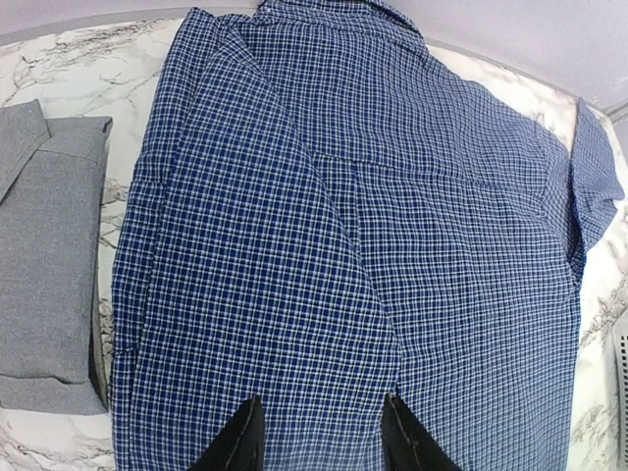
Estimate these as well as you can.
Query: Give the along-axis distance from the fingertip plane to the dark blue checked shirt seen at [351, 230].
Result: 161 millimetres
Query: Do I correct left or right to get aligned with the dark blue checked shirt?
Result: right
